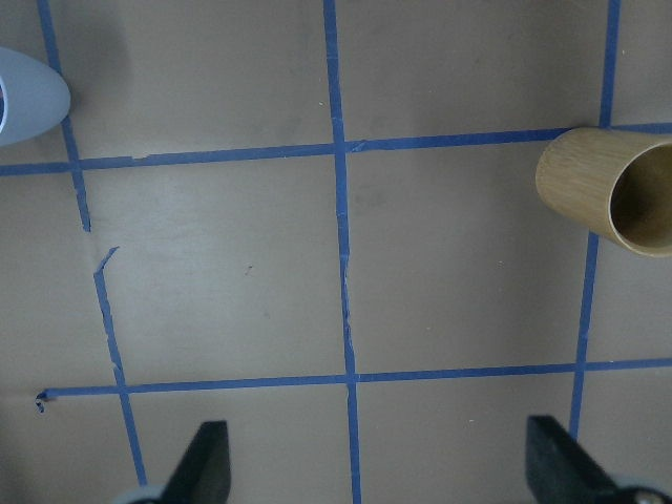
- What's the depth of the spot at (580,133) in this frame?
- Around 40.8 cm.
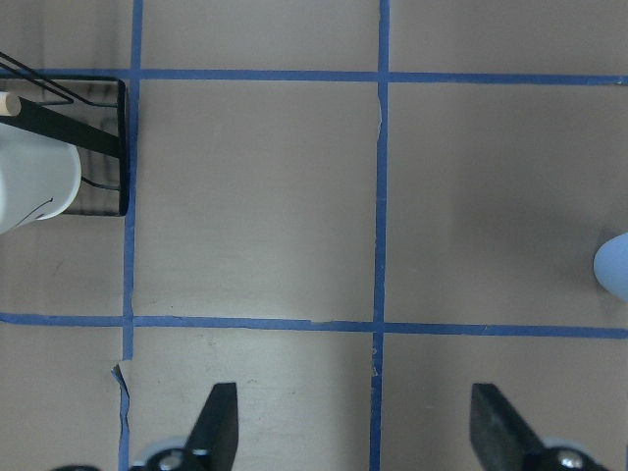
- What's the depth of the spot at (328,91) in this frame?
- Around 43.7 cm.
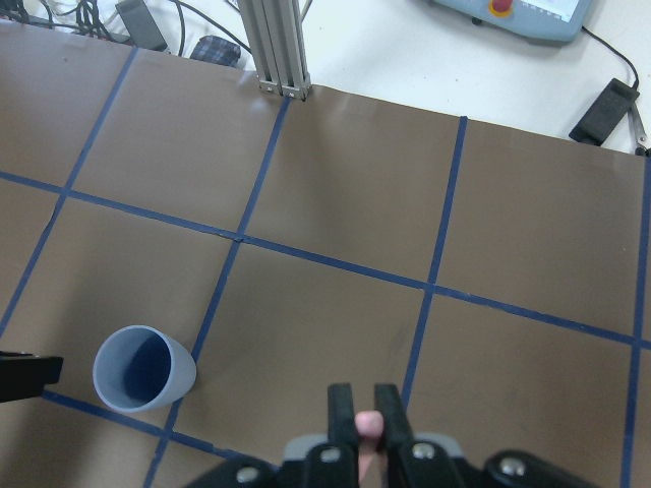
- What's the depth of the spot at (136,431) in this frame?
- Around 52.4 cm.
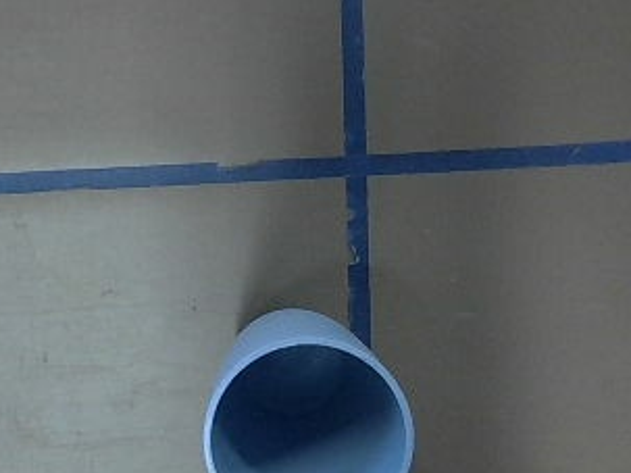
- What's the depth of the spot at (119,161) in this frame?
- Around 41.1 cm.
